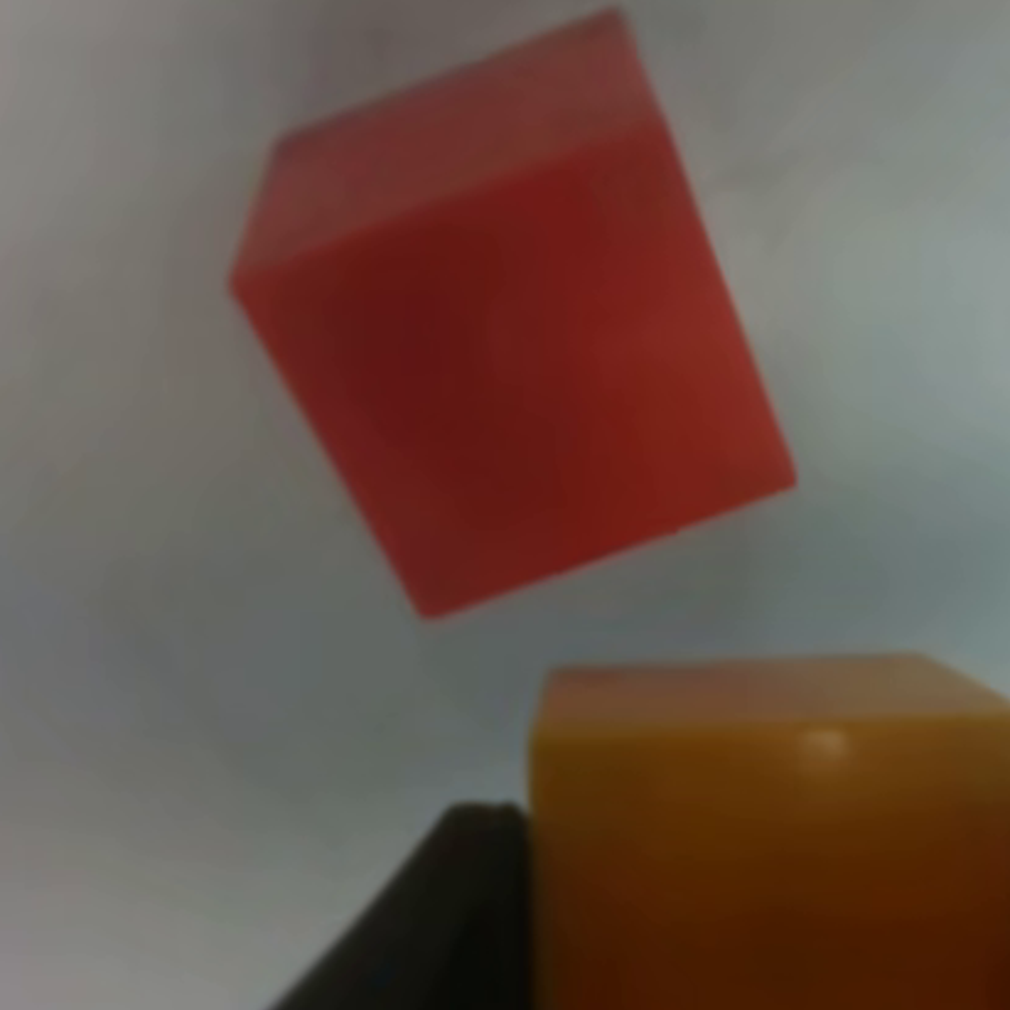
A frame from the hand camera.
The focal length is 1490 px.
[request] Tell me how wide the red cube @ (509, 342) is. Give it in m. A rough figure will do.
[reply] 0.04 m
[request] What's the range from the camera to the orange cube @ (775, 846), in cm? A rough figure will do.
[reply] 12 cm
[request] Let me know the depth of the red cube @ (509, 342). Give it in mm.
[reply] 134 mm
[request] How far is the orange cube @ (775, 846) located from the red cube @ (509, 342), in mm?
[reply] 50 mm
